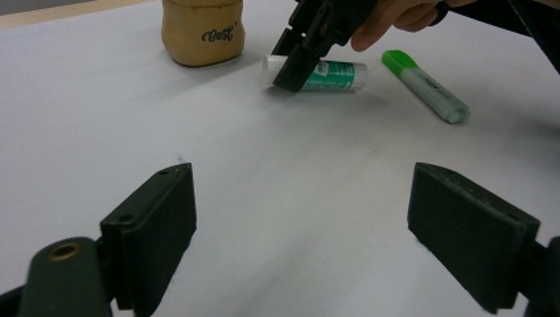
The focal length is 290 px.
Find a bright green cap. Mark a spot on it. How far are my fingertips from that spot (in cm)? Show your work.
Where the fingertips would meet: at (304, 177), depth ~ 11.4 cm
Bright green cap: at (399, 61), depth ~ 31.6 cm
Forward = object depth - fingertip depth = 31.6 - 11.4 = 20.2 cm
Right of the fingertips ~ 12.3 cm
Down from the fingertips ~ -11.5 cm
Straight-line distance = sqrt(forward**2 + right**2 + down**2) = sqrt(20.2**2 + 12.3**2 + (-11.5)**2) = 26.3 cm
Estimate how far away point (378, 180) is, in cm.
21.3
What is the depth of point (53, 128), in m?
0.216
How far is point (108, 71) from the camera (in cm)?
27.3
